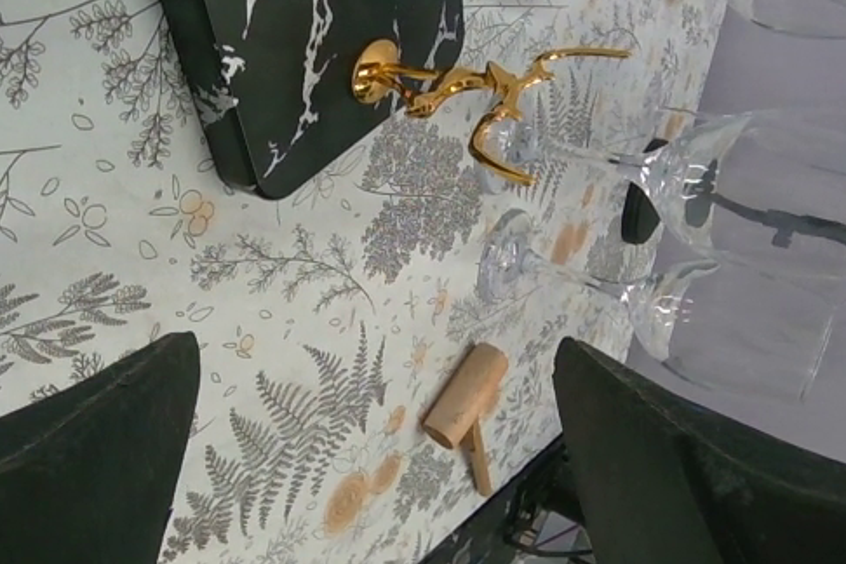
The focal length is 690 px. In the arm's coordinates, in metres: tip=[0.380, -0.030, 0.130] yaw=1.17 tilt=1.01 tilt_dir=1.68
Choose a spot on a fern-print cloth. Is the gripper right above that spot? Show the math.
Fern-print cloth: at (39, 216)
Where the gripper would land: (81, 235)
Gap right in the image ≈ -0.012 m
Gap up in the image ≈ 0.010 m
Image right, in the arm's axes = (cos(yaw), sin(yaw)) = (cos(1.17), sin(1.17)) = (0.390, 0.921)
Image up, in the arm's axes = (-sin(yaw), cos(yaw)) = (-0.921, 0.390)
Move = gap right * image right + gap up * image up = -0.012 * (0.390, 0.921) + 0.010 * (-0.921, 0.390) = (-0.014, -0.007) m
Target = tip + move = (0.380, -0.030) + (-0.014, -0.007) = (0.366, -0.037) m
Distance to move = sqrt((-0.014)^2 + (-0.007)^2) = 0.016 m
Lined up (within 0.02 m)? 0.016 < 0.02, so yes
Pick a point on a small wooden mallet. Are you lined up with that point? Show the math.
Small wooden mallet: at (469, 394)
Where the gripper would land: (81, 235)
Gap right in the image ≈ 0.232 m
Gap up in the image ≈ -0.187 m
Image right, in the arm's axes = (cos(yaw), sin(yaw)) = (cos(1.17), sin(1.17)) = (0.390, 0.921)
Image up, in the arm's axes = (-sin(yaw), cos(yaw)) = (-0.921, 0.390)
Move = gap right * image right + gap up * image up = 0.232 * (0.390, 0.921) + (-0.187) * (-0.921, 0.390) = (0.263, 0.141) m
Target = tip + move = (0.380, -0.030) + (0.263, 0.141) = (0.643, 0.111) m
Distance to move = sqrt(0.263^2 + 0.141^2) = 0.298 m
Lined up (within 0.02 m)? 0.298 >= 0.02, so no
